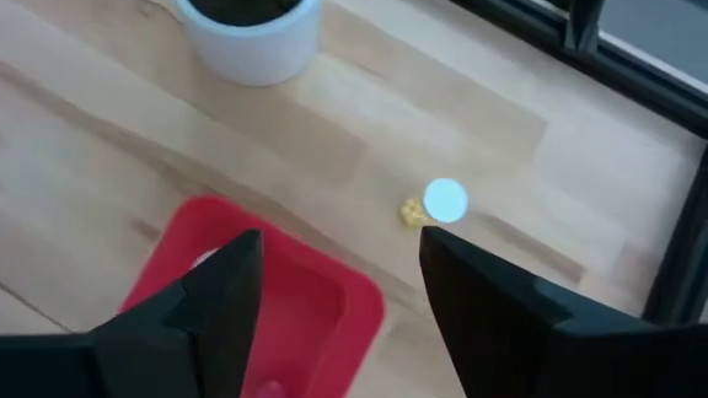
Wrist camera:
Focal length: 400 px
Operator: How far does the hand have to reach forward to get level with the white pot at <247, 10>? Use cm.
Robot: 17.0 cm.
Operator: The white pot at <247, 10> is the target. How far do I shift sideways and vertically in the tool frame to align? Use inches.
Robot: 2.0 in to the left and 2.6 in up.
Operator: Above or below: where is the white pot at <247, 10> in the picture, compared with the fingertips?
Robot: Above.
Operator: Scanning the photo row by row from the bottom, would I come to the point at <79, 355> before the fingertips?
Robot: Yes.
